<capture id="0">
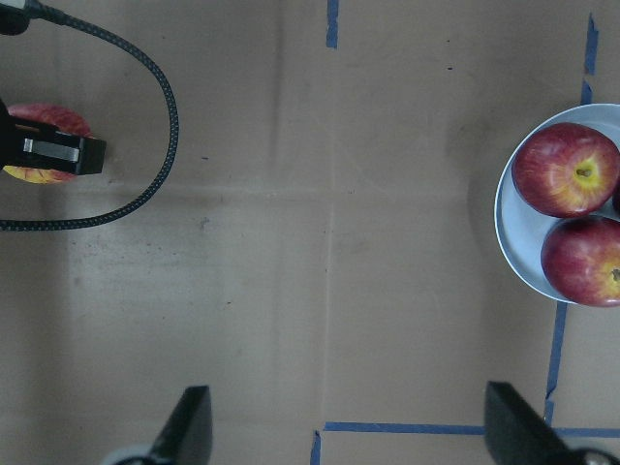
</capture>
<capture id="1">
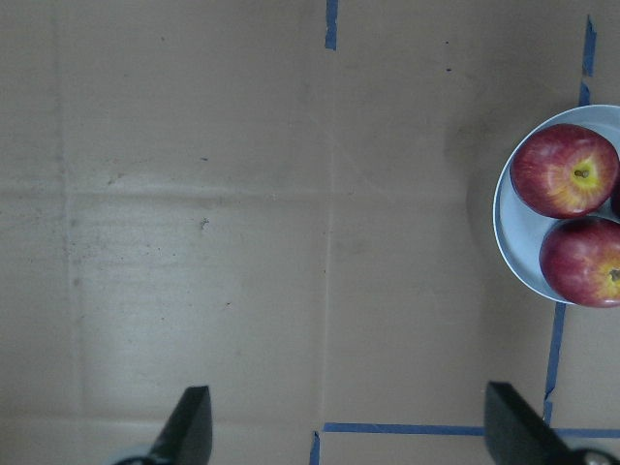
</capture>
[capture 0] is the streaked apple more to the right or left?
Right.
